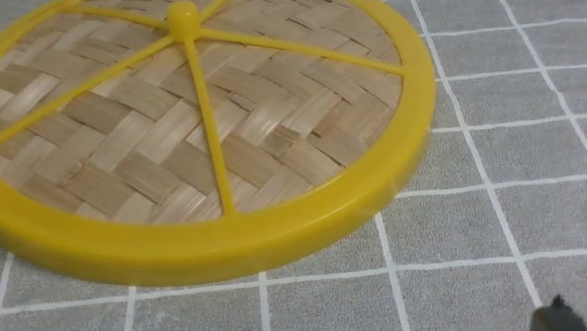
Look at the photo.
Prompt: Tell me how far into the scene the lid seen at (x=188, y=117) sits, measured from the camera. [metres] Digits only.
Response: 0.318

Prompt: Tell me how far into the scene the point at (x=75, y=131) sits, measured from the camera. [metres] Digits only.
Response: 0.318

Prompt: Tell me how far into the scene the point at (x=126, y=151) sits, measured from the camera. [metres] Digits only.
Response: 0.307

Prompt: Tell me how far into the scene the point at (x=339, y=127) sits, measured from the camera. [metres] Digits only.
Response: 0.316

Prompt: Tell me how far into the scene the point at (x=526, y=258) sits, measured from the camera. [metres] Digits only.
Response: 0.286

Prompt: Tell me how far into the scene the point at (x=129, y=39) sits, measured from the camera. [metres] Digits only.
Response: 0.358

Prompt: distance from camera to the point at (x=430, y=275)? [metres] Digits only.
Response: 0.283

Prompt: The point at (x=129, y=279) — depth? [metres] Digits only.
Response: 0.283

